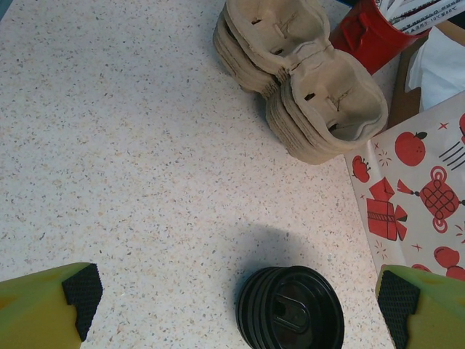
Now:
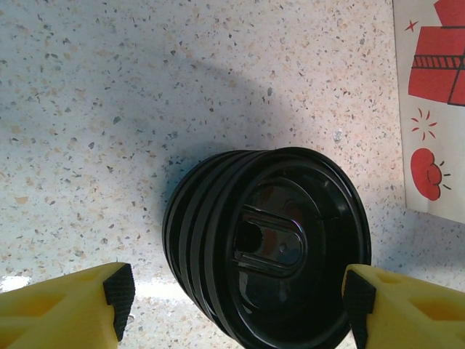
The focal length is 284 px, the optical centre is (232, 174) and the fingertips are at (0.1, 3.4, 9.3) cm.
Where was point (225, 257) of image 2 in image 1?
[269, 315]
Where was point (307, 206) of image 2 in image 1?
[309, 296]
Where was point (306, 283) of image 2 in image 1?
[311, 339]
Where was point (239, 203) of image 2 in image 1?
[274, 292]
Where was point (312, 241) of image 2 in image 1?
[313, 315]
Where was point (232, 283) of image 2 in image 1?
[274, 330]
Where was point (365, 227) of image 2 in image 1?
[340, 311]
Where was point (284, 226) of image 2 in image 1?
[297, 306]
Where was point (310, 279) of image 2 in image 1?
[313, 337]
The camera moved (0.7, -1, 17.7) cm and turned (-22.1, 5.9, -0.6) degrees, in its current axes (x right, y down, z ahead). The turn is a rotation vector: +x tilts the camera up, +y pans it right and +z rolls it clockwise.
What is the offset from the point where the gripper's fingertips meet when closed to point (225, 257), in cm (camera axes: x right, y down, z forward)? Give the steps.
In image 1: (269, 315)
Lens distortion: small
Without the rotation = (269, 315) rotated by (22.1, -5.9, 0.6) degrees = (236, 195)
Disparity in y = 195 - 257 = -62 px
Pixels from centre = 195 - 174 = 21 px
Depth = (focal length * move down - pixels from centre * move ahead) / disparity = (284 * (-1) - 21 * 17.7) / (-62) = (-284 - 371.7) / (-62) = -655.7 / (-62) = 10.6 cm
Right of the camera = (x - centre x) * depth / focal length = (225 - 232) * 10.6 / 284 = -0.3 cm
Down from the camera = (y - centre y) * depth / focal length = (257 - 174) * 10.6 / 284 = 3.1 cm
From the fingertips = (right, down, depth) - fingertips = (-0.3, 3.1, 10.6) - (0.1, 3.4, 9.3) = (-0.4, -0.3, 1.3) cm
Between the fingers? maybe
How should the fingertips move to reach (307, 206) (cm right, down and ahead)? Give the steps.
In image 1: (309, 296)
Lens distortion: small
Without the rotation = (309, 296) rotated by (22.1, -5.9, 0.6) degrees = (273, 179)
Disparity in x = 273 - 307 = -34 px
Pixels from centre = 273 - 232 = 41 px
Depth = (focal length * move right - pixels from centre * move ahead) / disparity = (284 * 0.7 - 41 * 17.7) / (-34) = (198.8 - 725.7) / (-34) = -526.9 / (-34) = 15.5 cm
Right of the camera = (x - centre x) * depth / focal length = (307 - 232) * 15.5 / 284 = 4.1 cm
Down from the camera = (y - centre y) * depth / focal length = (206 - 174) * 15.5 / 284 = 1.7 cm
From the fingertips = (right, down, depth) - fingertips = (4.1, 1.7, 15.5) - (0.1, 3.4, 9.3) = (4.0, -1.7, 6.2) cm
Between the fingers? no
